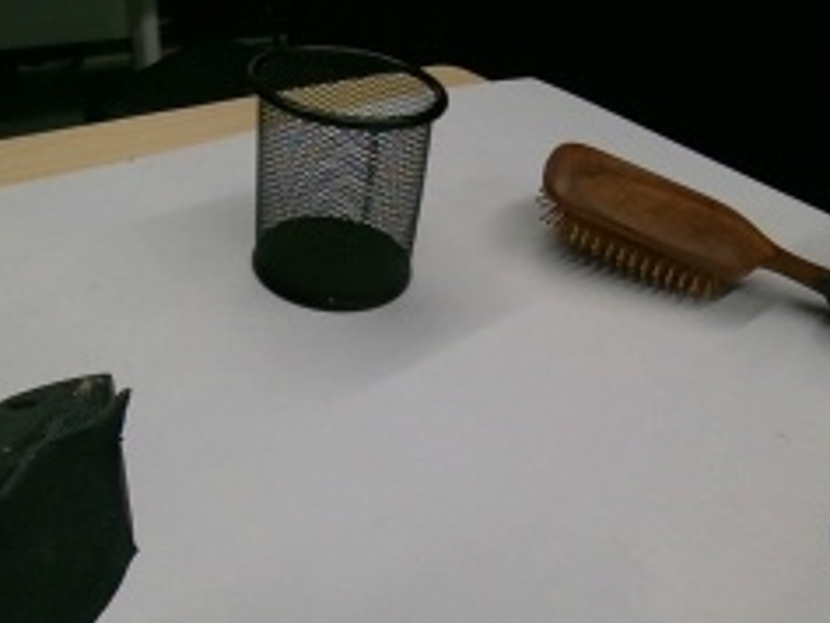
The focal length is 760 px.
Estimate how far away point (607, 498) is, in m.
0.312
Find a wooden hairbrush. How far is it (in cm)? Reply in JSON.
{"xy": [660, 232], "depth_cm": 41.7}
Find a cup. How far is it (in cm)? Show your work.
Location: (355, 267)
Opposite edges: (348, 50), (348, 309)
Apparent span = 309 - 50 = 259 px
Physical span ~ 12.6 cm
Depth = focal length * physical span / apparent span = 760 * 12.6 / 259 = 37.0 cm
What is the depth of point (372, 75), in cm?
37.2
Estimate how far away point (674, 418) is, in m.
0.357
